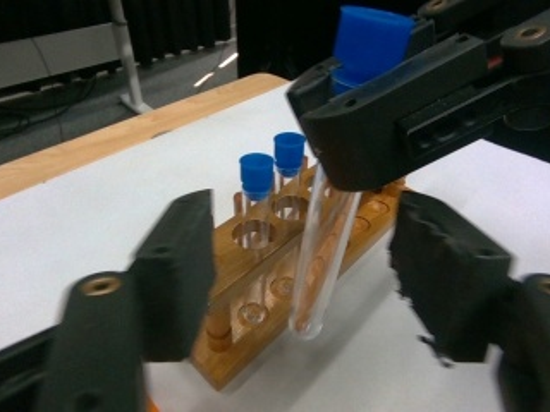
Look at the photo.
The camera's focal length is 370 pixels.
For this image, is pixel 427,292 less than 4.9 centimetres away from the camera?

No.

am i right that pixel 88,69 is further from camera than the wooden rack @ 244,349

Yes.

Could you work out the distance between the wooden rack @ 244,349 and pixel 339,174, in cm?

Approx. 16.3 centimetres.

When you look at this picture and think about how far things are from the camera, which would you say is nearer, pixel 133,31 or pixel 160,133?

Pixel 160,133.

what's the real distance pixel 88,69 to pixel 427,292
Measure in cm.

Approx. 237.8 centimetres.

